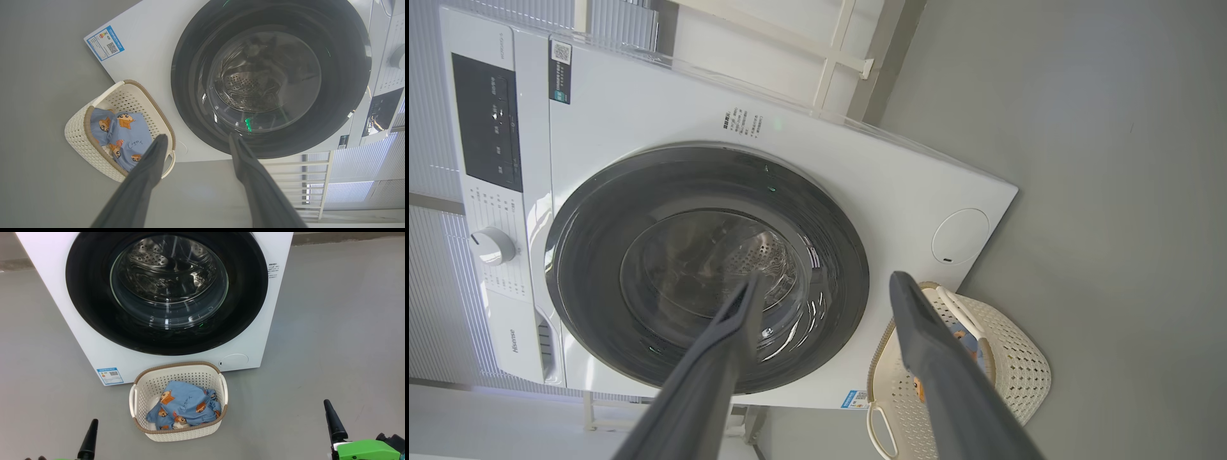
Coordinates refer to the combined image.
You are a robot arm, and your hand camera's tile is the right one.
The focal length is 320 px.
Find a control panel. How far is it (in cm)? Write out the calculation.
Pixel: (485, 120)
Edges: (484, 62), (491, 182)
Apparent size = sqrt((491 - 484)^2 + (182 - 62)^2) = 120 px
Real size ≈ 14.7 cm
Depth = focal length * real size / apparent size = 320 * 14.7 / 120 = 39.2 cm
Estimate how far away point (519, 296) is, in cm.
47.5
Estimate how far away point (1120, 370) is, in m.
0.356
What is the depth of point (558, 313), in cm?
44.8
